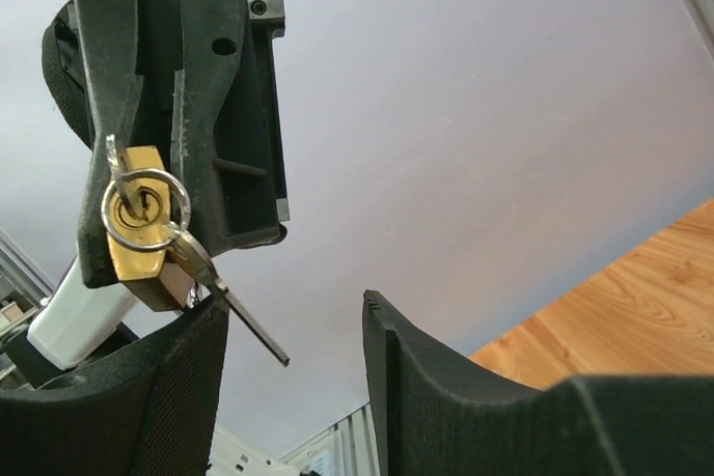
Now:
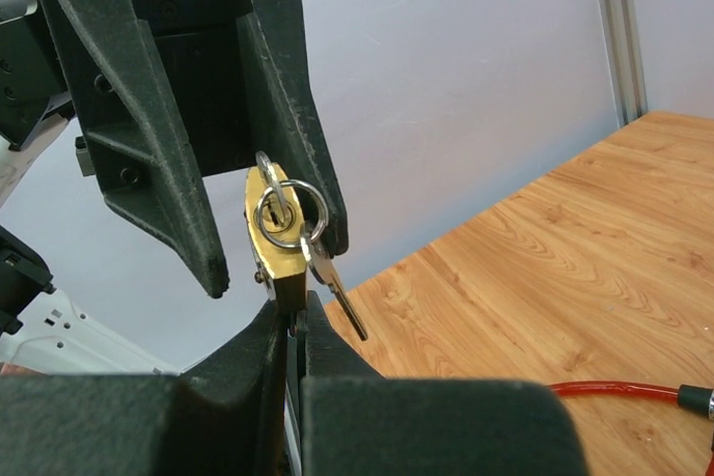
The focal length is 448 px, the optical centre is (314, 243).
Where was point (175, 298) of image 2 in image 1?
[278, 380]
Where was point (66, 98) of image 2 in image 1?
hidden
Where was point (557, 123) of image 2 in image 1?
[674, 169]
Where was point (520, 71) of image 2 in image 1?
[613, 121]
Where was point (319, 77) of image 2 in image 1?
[393, 161]
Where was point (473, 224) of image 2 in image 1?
[584, 290]
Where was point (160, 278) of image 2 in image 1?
[262, 362]
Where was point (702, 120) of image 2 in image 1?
out of view
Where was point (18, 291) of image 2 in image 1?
moved
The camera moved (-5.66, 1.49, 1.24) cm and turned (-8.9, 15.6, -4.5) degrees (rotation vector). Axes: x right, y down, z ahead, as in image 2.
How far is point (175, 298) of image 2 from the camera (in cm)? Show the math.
Same point in image 1: (278, 380)
Lens distortion: small
With the camera's turn undone = (278, 380) rotated by (8.9, -15.6, 4.5) degrees = (144, 304)
Shift in x = 144 - 175 = -31 px
Pixels from centre = 144 - 314 = -170 px
Depth = (focal length · move right - pixels from centre · move ahead) / shift = (448 · (-5.66) - (-170) · 1.24) / (-31) = (-2535.68 - (-210.8)) / (-31) = -2324.88 / (-31) = 75.0 cm
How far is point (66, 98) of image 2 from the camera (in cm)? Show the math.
Same point in image 1: hidden, so can't triangulate
Depth by eye ≈ 24.0 cm
